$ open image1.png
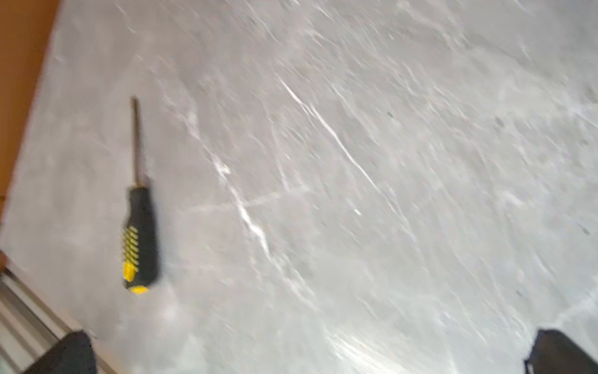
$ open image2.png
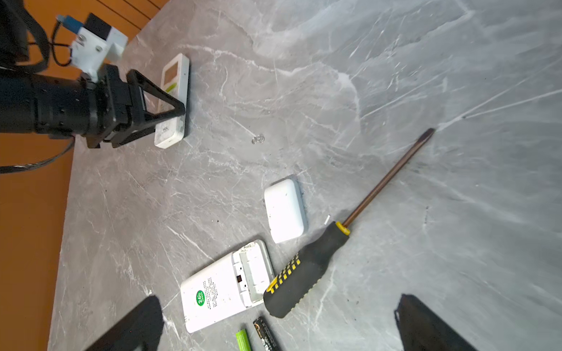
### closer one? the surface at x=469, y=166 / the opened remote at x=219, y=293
the surface at x=469, y=166

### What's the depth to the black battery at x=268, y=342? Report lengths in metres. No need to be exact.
0.22 metres

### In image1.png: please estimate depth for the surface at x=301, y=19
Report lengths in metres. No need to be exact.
0.36 metres

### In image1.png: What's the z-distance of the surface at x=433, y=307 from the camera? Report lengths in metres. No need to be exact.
0.29 metres

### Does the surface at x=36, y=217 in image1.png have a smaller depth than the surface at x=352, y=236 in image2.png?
nope

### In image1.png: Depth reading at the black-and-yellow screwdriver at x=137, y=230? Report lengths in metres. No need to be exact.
0.44 metres

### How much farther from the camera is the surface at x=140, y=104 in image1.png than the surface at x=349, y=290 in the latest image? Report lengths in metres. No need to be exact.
0.29 metres

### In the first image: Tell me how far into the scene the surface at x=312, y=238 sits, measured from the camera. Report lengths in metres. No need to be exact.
0.35 metres

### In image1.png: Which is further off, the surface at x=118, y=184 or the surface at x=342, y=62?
the surface at x=118, y=184

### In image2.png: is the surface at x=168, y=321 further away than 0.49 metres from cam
nope

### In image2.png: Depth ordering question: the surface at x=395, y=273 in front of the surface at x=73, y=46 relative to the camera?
yep

